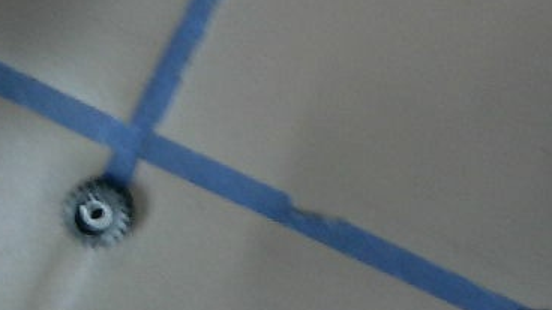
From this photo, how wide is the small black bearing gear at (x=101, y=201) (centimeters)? 2.1cm, roughly.
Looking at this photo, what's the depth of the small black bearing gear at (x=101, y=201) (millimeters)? Estimated at 228mm.
